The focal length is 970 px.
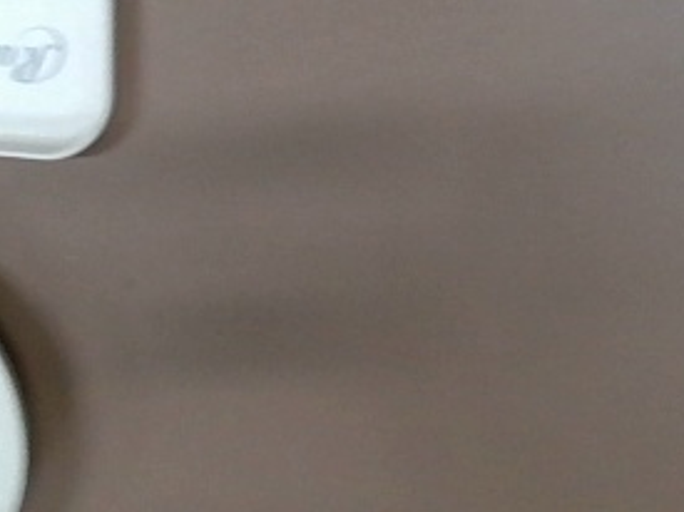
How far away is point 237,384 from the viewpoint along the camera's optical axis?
48.0 centimetres

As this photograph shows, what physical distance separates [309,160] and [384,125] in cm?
3.9

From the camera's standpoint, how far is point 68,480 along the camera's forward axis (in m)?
0.52

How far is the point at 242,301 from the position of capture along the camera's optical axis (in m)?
0.47

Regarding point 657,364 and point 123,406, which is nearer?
point 657,364

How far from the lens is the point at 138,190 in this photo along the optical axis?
46.6 cm

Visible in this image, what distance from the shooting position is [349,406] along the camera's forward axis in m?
0.47

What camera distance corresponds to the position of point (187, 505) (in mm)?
502

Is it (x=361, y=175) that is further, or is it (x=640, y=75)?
(x=361, y=175)

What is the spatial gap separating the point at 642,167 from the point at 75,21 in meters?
0.27

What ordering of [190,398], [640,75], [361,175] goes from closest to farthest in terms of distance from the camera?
1. [640,75]
2. [361,175]
3. [190,398]

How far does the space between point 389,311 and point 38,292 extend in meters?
0.18

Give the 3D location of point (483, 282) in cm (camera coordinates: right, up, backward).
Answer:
(6.5, -1.1, -44.1)

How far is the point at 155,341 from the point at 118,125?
10.9 centimetres

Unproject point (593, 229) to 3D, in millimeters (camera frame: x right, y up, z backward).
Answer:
(111, 12, -425)

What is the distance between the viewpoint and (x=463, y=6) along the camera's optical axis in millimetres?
413

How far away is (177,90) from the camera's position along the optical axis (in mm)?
449

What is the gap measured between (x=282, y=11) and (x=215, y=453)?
22.2 cm

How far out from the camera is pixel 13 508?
20.19 inches

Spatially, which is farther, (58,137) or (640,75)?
(58,137)

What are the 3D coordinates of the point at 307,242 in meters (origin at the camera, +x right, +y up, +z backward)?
(-0.016, 0.007, -0.454)

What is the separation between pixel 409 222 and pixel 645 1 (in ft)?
0.46

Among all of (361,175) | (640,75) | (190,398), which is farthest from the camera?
(190,398)
